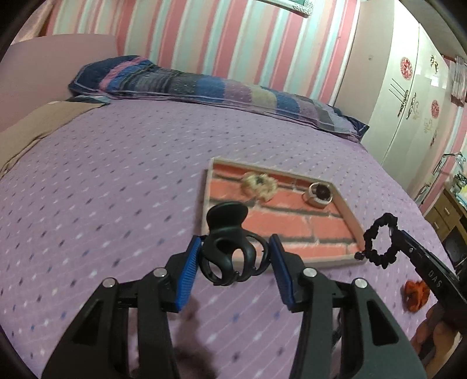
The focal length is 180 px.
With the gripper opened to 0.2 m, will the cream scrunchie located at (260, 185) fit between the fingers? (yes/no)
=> yes
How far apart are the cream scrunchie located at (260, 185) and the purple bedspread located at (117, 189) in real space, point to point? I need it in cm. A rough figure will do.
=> Straight line: 29 cm.
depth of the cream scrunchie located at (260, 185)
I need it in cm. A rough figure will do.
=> Roughly 37 cm.
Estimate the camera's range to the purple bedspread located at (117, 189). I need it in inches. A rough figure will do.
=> 12 in from the camera.
